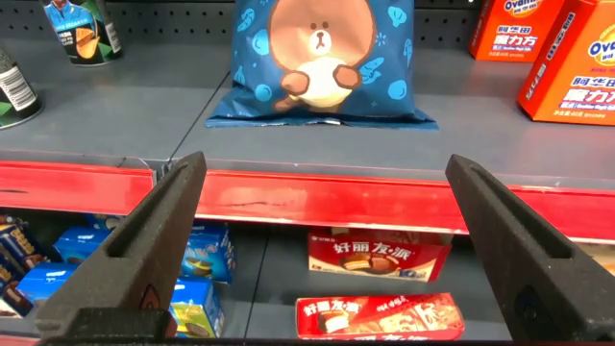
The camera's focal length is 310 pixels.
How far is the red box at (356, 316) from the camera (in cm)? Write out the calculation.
Actual span ≈ 24.9 cm
Endpoints: (297, 316), (461, 316)
Span in pixels = 461 - 297 = 164 px
Distance = focal length · actual span / span in pixels = 310 · 24.9 / 164 = 47.1 cm
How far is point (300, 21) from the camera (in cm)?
25.3
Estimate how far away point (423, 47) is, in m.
0.47
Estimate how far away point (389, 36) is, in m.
0.26
